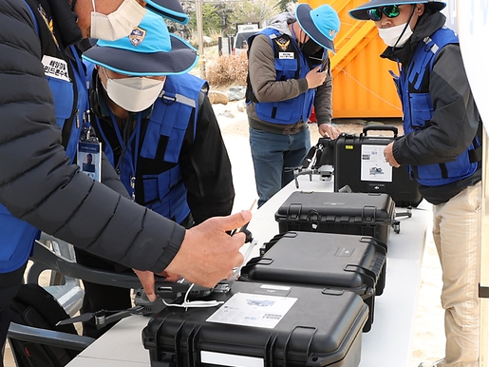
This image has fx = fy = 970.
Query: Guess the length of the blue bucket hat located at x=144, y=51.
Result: Roughly 1.0 ft at its longest.
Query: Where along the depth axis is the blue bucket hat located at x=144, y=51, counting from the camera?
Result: Approximately 8.9 ft.
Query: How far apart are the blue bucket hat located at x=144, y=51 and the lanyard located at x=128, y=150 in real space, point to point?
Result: approx 1.2 ft
